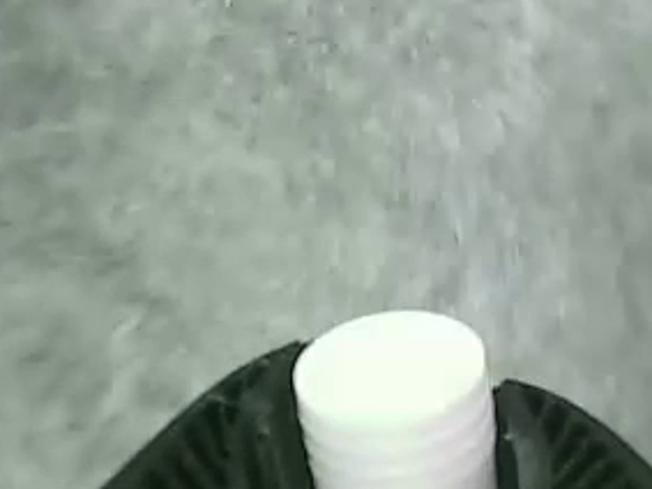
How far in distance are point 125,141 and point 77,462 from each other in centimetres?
6.6

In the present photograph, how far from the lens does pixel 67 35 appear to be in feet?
0.549

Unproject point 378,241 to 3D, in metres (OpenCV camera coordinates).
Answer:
(0.009, -0.001, 0.177)

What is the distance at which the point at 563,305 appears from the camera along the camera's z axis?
0.585ft

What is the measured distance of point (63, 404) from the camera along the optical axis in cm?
19.8

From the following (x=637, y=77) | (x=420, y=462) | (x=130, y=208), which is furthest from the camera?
(x=130, y=208)

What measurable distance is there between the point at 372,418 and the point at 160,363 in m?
0.087

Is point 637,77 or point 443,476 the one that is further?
point 637,77

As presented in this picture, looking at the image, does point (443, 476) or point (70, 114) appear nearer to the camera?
point (443, 476)

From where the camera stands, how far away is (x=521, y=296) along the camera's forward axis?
17.9cm

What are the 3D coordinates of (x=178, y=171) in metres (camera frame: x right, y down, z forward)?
(-0.024, -0.012, 0.176)

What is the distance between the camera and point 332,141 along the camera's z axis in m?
0.170

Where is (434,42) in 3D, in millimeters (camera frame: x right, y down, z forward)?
(17, -32, 161)

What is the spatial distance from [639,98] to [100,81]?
0.281ft

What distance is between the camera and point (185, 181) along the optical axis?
17.6 cm

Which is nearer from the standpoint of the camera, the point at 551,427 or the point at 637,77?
the point at 551,427

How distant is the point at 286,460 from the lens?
0.385 ft

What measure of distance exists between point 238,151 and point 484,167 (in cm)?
4.0

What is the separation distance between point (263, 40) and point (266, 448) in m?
0.072

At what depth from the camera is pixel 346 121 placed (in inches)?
6.63

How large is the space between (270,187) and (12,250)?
46 mm

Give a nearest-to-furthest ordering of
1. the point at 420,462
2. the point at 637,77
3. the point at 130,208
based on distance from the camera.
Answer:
the point at 420,462
the point at 637,77
the point at 130,208

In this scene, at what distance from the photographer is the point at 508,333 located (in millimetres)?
182
